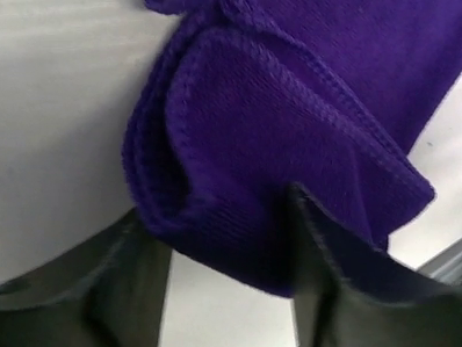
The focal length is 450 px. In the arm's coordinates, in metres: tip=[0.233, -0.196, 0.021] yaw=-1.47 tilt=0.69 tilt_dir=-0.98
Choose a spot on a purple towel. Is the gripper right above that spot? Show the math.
Purple towel: pixel (324, 38)
Going straight down, the gripper lands at: (231, 187)
Error right in the picture: about 0.043 m
Error up in the picture: about 0.040 m
Picture right, in the arm's axes = (cos(yaw), sin(yaw)) = (cos(-1.47), sin(-1.47)) = (0.101, -0.995)
Picture up, in the arm's axes = (-sin(yaw), cos(yaw)) = (0.995, 0.101)
Move = error right * picture right + error up * picture up = 0.043 * (0.101, -0.995) + 0.040 * (0.995, 0.101) = (0.044, -0.039) m
New position = tip + move = (0.233, -0.196) + (0.044, -0.039) = (0.277, -0.235) m
Length of the move = sqrt(0.044^2 + (-0.039)^2) = 0.059 m
Lined up (within 0.02 m)? 0.059 >= 0.02, so no
